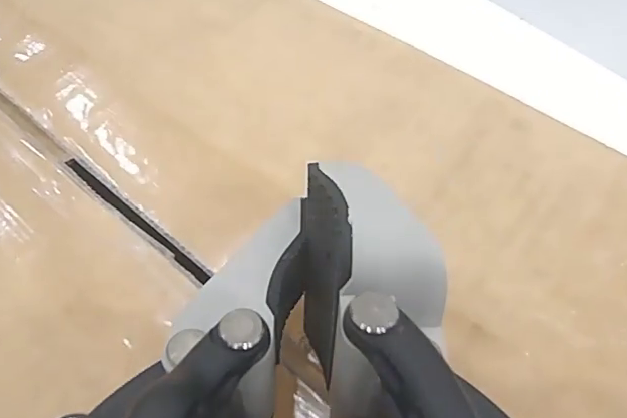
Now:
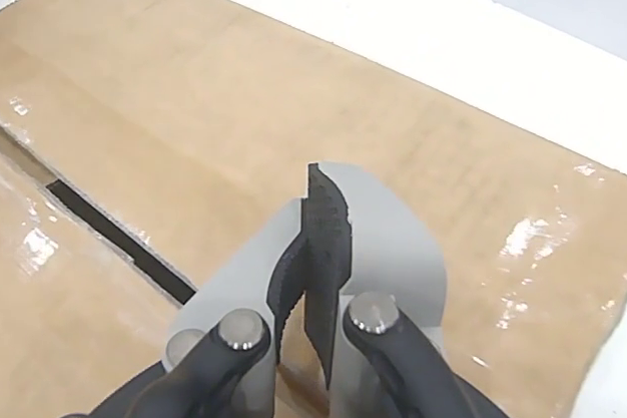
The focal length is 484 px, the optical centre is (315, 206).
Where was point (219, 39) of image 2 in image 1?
[253, 18]
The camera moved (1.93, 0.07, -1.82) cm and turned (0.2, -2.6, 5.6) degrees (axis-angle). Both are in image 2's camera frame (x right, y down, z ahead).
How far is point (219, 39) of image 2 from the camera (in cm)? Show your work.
Match in image 1: (253, 18)
Lens distortion: small
With the camera's turn undone = (253, 18) rotated by (-0.2, 2.6, -5.6) degrees = (257, 27)
Shift in x = 257 - 219 = 38 px
Pixels from centre = 257 - 315 = -58 px
Depth = (focal length × move right - pixels from centre × move ahead) / shift = (484 × 1.93 - (-58) × (-1.82)) / 38 = (934.12 - 105.56) / 38 = 828.56 / 38 = 21.8 cm
